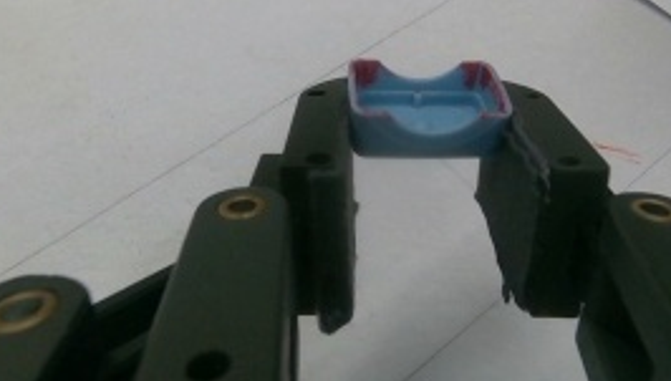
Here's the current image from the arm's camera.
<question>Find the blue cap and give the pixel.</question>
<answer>[427, 109]</answer>
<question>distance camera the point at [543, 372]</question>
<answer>I'd estimate 12.6 centimeters.</answer>
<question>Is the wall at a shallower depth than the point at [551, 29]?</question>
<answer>This photo doesn't show any wall.</answer>
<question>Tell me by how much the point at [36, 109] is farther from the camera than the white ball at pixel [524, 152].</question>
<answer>I don't see a white ball.</answer>
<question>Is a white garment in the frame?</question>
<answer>No.</answer>
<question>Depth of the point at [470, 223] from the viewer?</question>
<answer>Close to 14.9 centimeters.</answer>
